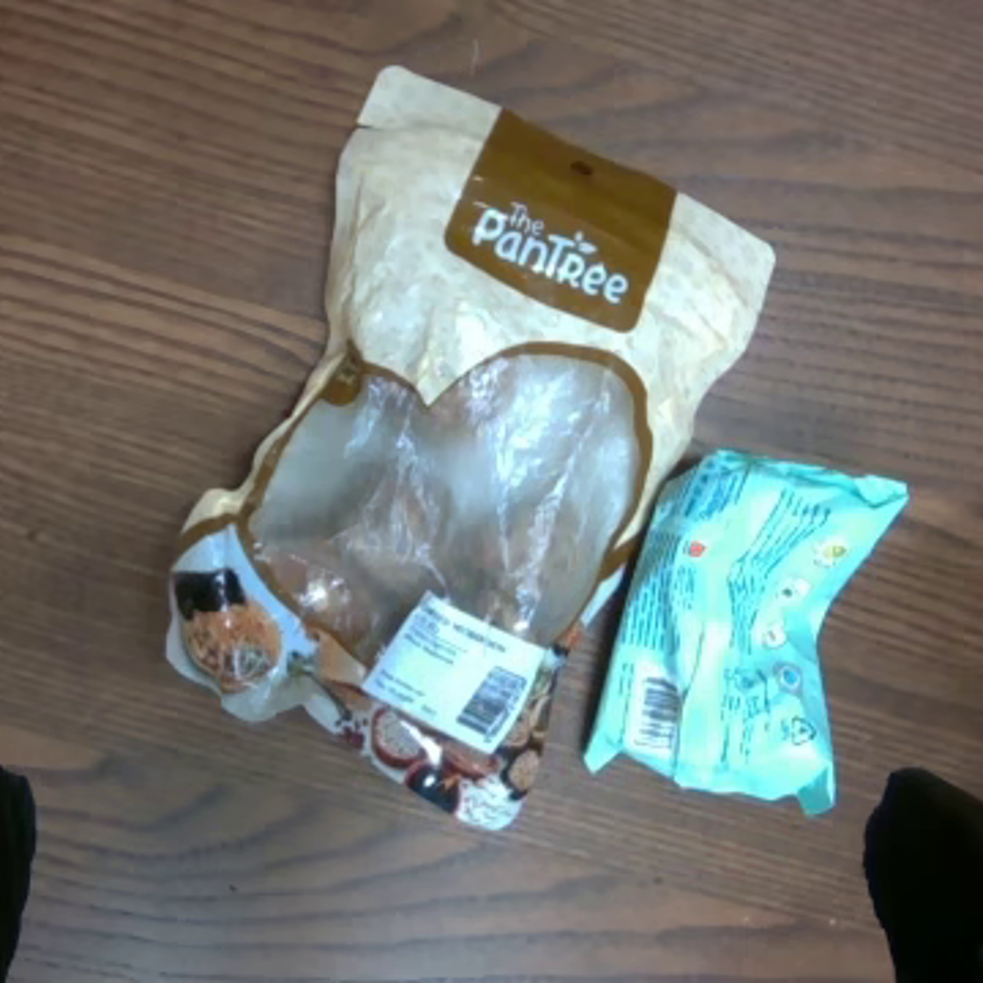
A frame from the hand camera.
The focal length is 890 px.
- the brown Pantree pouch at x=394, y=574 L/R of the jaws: Left.
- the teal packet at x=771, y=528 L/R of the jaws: Right.
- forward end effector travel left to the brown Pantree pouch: 17 cm.
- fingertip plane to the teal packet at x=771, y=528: 18 cm.
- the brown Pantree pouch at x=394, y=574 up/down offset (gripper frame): Down 7 cm.
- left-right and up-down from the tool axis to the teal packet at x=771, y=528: Right 11 cm, down 6 cm.
